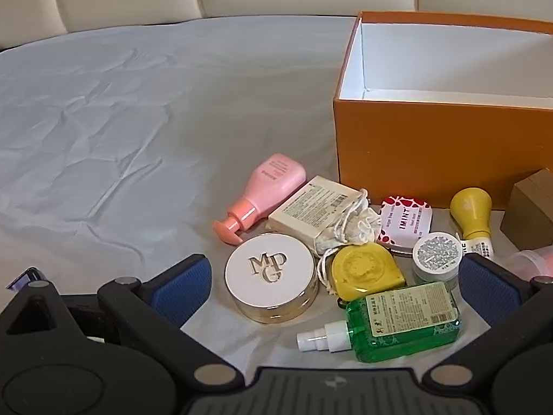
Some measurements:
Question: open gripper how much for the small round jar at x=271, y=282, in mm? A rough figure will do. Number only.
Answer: 69

